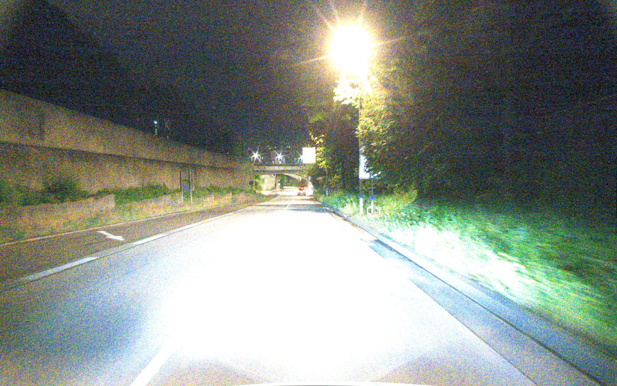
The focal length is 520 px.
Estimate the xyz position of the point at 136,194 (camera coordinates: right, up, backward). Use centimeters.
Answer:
(-1078, -27, -3154)

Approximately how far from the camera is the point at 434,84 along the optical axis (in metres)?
15.3

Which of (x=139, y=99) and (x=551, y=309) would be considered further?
(x=139, y=99)

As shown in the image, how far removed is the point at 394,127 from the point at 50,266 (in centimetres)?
1109

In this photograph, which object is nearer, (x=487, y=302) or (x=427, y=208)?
(x=487, y=302)

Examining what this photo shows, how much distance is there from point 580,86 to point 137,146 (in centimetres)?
2884

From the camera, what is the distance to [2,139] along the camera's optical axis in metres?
20.3

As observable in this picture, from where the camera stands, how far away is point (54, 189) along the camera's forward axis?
2149cm

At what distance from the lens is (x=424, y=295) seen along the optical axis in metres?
7.78

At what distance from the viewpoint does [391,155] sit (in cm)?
1662

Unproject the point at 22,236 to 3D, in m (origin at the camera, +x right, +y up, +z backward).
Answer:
(-8.78, -1.35, -15.67)

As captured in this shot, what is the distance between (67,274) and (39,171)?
50.4 feet

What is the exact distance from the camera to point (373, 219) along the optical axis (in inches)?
876

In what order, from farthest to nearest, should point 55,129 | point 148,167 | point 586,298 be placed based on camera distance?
point 148,167 > point 55,129 > point 586,298

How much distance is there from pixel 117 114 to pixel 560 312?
62494 mm

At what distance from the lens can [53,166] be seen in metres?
24.1

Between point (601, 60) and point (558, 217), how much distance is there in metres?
14.6

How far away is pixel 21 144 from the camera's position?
854 inches

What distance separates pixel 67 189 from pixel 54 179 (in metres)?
0.63

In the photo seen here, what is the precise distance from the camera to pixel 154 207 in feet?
103

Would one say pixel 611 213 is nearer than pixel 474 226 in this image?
Yes

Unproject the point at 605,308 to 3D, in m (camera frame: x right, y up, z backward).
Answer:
(2.72, -1.05, -4.84)

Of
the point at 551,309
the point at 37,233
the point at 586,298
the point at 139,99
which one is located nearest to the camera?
the point at 586,298
